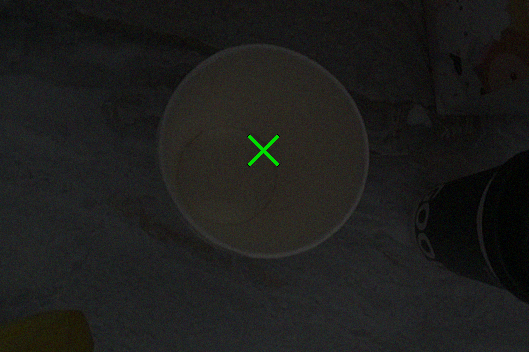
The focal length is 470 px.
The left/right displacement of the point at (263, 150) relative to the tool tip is 3.7 cm left.
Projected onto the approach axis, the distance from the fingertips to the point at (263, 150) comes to 20.2 cm.
